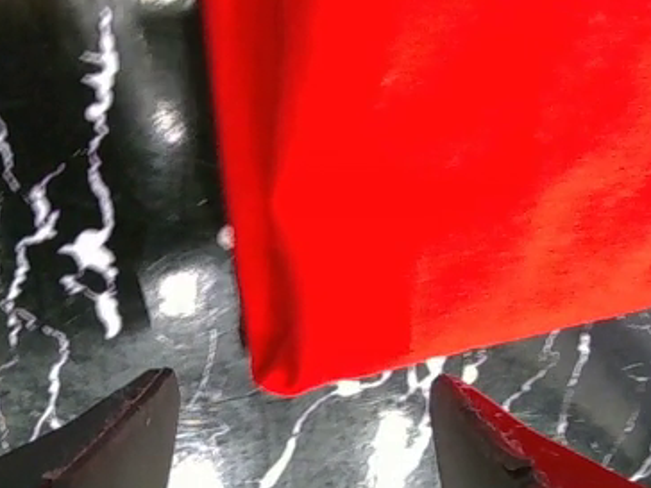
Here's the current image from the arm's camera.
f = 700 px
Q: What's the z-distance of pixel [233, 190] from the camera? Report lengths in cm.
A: 14.7cm
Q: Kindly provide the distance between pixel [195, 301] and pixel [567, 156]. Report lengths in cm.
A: 9.2cm
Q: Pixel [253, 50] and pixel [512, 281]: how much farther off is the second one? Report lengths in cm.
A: 3.3cm
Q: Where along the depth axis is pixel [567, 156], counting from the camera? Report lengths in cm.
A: 16.2cm
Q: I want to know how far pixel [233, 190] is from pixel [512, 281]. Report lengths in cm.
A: 7.0cm
